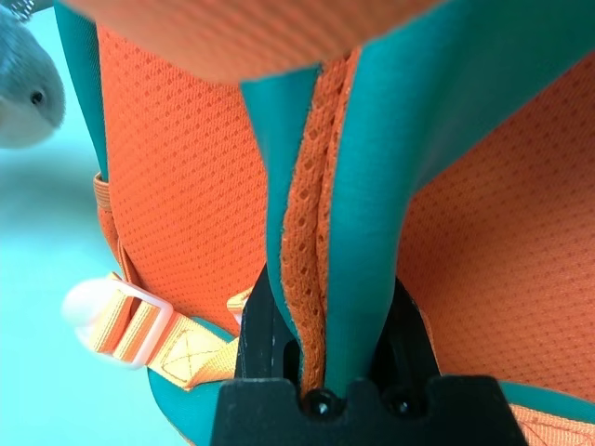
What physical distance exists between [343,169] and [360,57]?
16mm

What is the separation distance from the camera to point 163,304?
0.457 feet

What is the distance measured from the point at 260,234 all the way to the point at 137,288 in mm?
61

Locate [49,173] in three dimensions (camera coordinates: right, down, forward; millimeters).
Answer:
(-216, -44, 322)

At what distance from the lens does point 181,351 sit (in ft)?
0.442

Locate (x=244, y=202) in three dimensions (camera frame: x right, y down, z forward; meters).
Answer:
(-0.015, -0.006, 0.114)

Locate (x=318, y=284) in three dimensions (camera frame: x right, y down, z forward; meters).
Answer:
(0.005, 0.012, 0.069)

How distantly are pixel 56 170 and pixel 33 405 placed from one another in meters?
0.214

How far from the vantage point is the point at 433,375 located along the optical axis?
0.235 ft

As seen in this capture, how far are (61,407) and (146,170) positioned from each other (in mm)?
144

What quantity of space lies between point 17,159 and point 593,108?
415 mm

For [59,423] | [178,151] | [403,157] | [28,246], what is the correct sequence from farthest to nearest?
[28,246]
[59,423]
[178,151]
[403,157]

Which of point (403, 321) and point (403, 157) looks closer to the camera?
point (403, 157)

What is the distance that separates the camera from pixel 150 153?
12.0 centimetres

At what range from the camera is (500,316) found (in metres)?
0.107

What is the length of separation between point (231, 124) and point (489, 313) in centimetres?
9.5

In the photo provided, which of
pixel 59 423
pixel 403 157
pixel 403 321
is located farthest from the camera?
pixel 59 423

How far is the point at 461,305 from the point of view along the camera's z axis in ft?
0.357

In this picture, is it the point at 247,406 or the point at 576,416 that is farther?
the point at 576,416

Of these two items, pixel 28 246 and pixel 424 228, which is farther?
pixel 28 246

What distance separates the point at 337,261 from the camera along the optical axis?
6.4cm

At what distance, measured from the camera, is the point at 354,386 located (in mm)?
64

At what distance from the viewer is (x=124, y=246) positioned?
14.5cm
